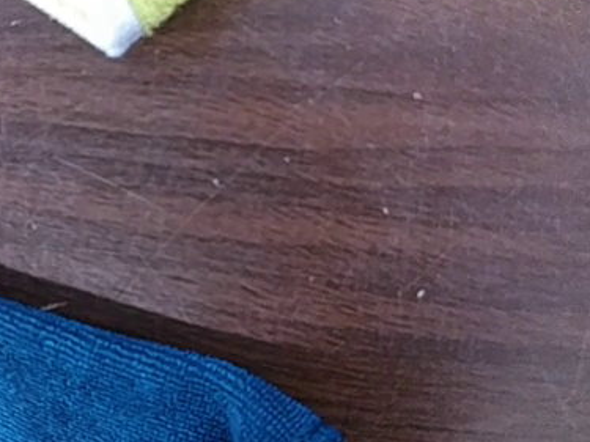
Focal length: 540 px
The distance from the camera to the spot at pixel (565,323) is nine centimetres.
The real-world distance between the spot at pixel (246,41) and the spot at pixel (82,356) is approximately seven centimetres.
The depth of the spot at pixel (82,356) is nine centimetres.
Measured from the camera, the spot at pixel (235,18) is nine centimetres away.
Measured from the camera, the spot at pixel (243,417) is nine centimetres away.
